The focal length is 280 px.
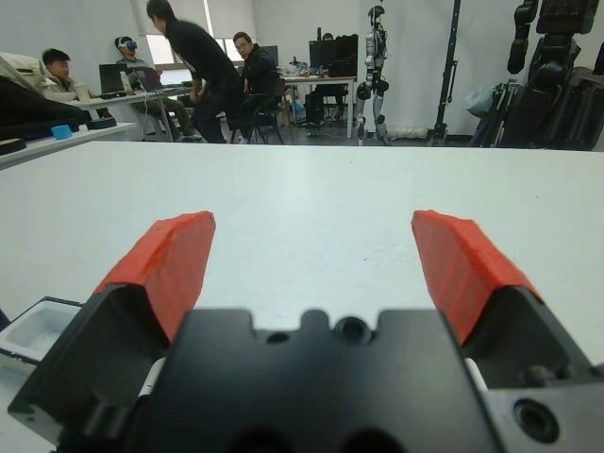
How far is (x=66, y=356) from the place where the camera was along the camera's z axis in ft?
0.183

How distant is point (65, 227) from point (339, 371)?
0.440m

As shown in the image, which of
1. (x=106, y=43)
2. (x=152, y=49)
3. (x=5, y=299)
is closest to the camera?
(x=5, y=299)

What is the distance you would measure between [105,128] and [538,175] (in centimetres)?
126.1

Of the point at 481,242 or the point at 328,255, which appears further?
the point at 328,255

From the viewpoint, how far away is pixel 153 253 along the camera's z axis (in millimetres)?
82

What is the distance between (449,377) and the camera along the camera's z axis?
4.8 centimetres

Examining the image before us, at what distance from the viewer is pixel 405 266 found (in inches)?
10.11

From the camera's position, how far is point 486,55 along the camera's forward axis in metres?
2.579

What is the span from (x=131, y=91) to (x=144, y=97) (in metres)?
0.239

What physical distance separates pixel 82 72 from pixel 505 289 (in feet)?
11.496

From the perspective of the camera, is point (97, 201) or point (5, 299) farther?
point (97, 201)

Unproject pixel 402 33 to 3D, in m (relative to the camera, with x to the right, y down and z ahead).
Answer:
(0.873, -2.021, 2.674)

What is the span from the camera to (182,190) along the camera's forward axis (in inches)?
17.90

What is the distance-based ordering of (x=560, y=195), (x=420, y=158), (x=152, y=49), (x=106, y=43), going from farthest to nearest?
(x=152, y=49) > (x=106, y=43) > (x=420, y=158) > (x=560, y=195)

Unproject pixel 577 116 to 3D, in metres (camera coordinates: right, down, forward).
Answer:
(1.947, -0.938, 2.007)

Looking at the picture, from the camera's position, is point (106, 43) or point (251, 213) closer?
point (251, 213)

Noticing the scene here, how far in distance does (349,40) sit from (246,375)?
11.253 feet

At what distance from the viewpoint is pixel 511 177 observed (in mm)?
447

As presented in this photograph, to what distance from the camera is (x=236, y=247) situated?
0.975 feet

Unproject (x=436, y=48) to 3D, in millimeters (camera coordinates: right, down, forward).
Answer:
(1195, -1871, 2666)

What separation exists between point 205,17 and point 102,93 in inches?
68.19

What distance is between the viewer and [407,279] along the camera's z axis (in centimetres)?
24.1
